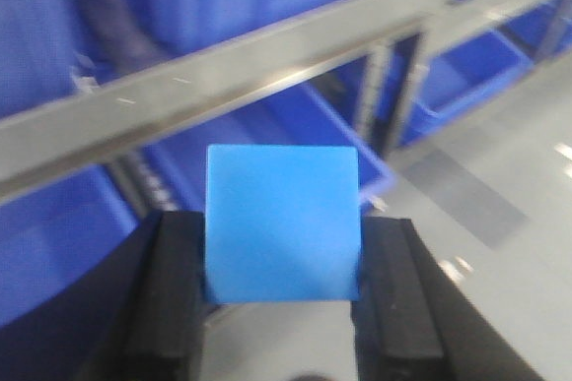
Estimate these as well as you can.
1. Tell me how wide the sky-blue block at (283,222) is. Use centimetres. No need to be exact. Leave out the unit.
4
